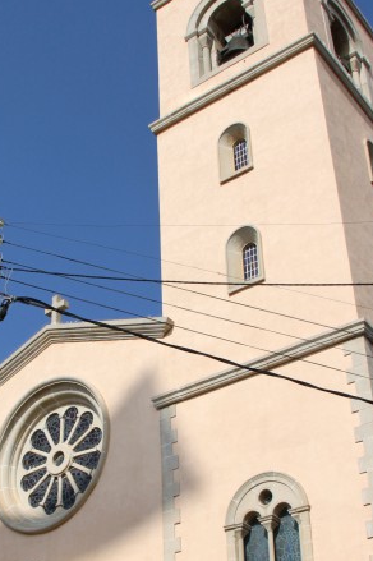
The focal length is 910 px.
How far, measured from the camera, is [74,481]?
1685 cm

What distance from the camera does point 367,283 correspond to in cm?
1566

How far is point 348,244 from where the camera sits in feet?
51.1

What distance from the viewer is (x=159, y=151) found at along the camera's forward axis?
65.7ft

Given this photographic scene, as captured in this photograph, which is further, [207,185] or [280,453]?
[207,185]

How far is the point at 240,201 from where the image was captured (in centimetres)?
1760

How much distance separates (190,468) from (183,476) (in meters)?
0.19

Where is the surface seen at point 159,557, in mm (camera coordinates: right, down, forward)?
(-442, 4535, 14545)

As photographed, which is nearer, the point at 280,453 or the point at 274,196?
the point at 280,453

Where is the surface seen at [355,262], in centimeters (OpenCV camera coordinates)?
(285, -29, 1557)

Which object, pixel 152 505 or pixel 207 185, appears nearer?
pixel 152 505

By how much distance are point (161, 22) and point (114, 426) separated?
1092 cm

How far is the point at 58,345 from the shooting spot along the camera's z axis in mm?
18624

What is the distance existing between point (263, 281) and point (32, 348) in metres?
5.57

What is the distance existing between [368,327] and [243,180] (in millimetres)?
4793

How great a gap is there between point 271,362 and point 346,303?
1.53m

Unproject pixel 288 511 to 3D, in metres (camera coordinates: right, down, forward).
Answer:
(1.53, 3.47, 13.50)

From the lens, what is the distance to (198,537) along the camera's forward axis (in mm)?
14186

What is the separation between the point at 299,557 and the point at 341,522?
2.79 feet

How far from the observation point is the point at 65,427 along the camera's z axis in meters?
17.8

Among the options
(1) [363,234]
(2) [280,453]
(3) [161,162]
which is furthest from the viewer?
(3) [161,162]

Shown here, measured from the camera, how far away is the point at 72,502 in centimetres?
1669

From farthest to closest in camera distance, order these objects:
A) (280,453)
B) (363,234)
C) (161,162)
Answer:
(161,162), (363,234), (280,453)
